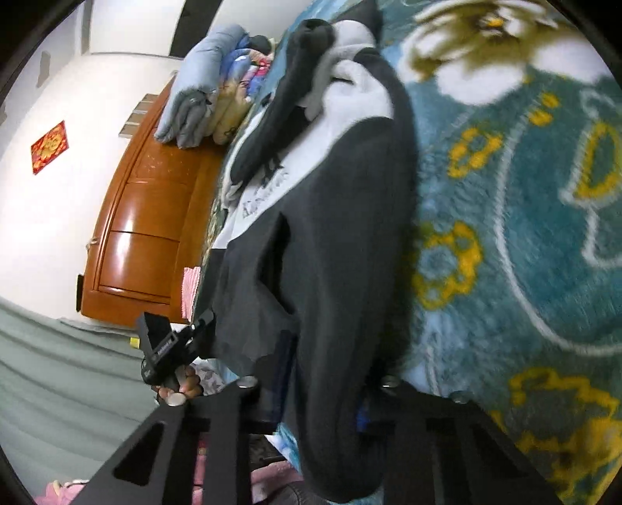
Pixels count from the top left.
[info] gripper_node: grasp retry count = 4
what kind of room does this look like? a bedroom
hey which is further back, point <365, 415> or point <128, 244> point <128, 244>
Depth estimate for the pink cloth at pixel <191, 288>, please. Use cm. ~92.0 cm
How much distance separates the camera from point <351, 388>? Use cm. ~8.7 cm
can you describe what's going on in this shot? a dark grey and white piece of clothing is lying on a bed with a blue-green floral cover, with black gripper jaws right up against it. behind it there's a shiny orange-brown wooden headboard, some folded bedding and a white wall with a red decoration. a hand holding a black device shows up toward the lower left, and the whole view is tilted sideways.
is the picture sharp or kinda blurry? it's a bit soft, but the main things are still easy to make out.
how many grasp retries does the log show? 4 retries
